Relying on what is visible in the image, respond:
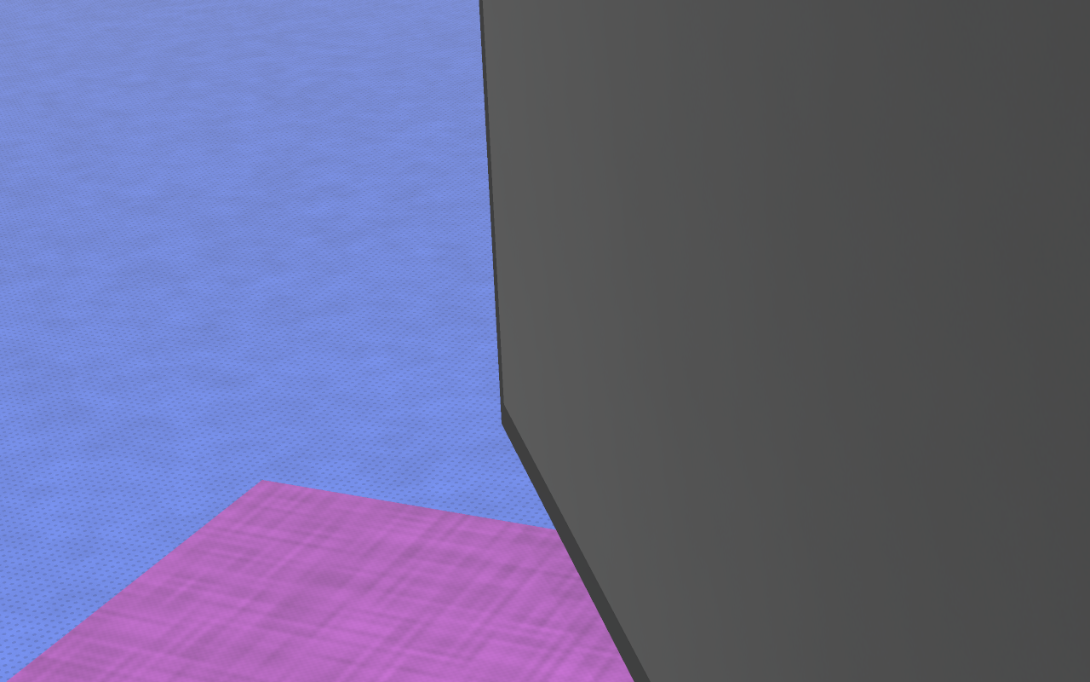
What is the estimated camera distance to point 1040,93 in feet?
0.844

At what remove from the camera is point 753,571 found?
0.410m

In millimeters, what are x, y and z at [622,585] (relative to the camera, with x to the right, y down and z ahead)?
(20, 63, 530)

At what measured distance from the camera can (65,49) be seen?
445.1 cm

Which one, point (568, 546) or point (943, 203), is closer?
point (943, 203)

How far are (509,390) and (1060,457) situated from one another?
0.405 meters

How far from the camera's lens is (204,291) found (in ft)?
9.867

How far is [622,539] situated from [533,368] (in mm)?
104

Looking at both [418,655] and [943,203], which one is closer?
[943,203]

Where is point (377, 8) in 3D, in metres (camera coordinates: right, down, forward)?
(-0.383, -0.760, 4.697)

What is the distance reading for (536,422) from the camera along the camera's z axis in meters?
0.623

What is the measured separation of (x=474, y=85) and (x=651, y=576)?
11.729ft

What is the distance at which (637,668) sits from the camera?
528mm

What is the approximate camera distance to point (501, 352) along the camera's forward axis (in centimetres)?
66.7

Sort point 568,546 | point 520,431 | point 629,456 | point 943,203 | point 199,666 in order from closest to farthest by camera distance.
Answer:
point 943,203 → point 629,456 → point 568,546 → point 520,431 → point 199,666

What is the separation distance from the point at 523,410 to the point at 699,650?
0.631ft

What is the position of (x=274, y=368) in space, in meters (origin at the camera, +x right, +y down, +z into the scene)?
(-0.358, 0.037, 2.721)

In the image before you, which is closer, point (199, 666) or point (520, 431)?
point (520, 431)

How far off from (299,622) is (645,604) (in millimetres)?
240

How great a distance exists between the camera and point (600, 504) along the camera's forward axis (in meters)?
0.545

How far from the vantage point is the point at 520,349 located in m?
0.633

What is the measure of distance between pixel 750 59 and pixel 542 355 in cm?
23.8

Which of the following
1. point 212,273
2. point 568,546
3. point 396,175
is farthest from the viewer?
point 396,175
